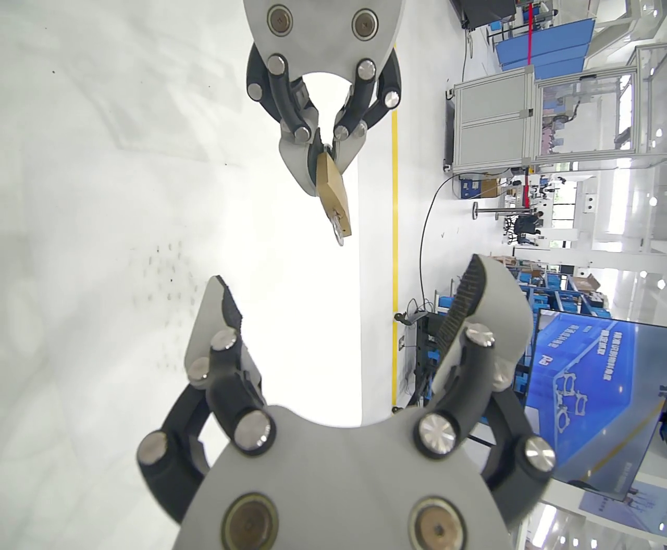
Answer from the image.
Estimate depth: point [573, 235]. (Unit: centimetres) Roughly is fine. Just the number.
550
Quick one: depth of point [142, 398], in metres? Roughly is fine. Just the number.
0.24
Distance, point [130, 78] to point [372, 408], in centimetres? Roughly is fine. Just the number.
242
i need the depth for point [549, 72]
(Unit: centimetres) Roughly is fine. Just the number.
550
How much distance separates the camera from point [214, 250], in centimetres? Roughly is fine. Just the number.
29
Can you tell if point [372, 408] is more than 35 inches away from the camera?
yep
